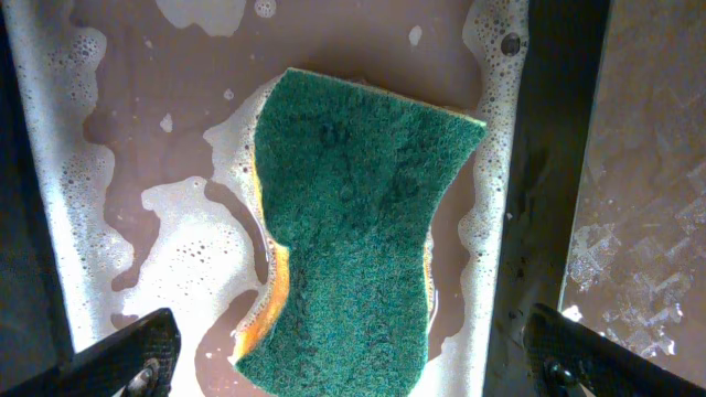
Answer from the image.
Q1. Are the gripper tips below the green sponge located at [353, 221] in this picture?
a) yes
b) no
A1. a

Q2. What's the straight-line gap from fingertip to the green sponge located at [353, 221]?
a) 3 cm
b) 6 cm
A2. a

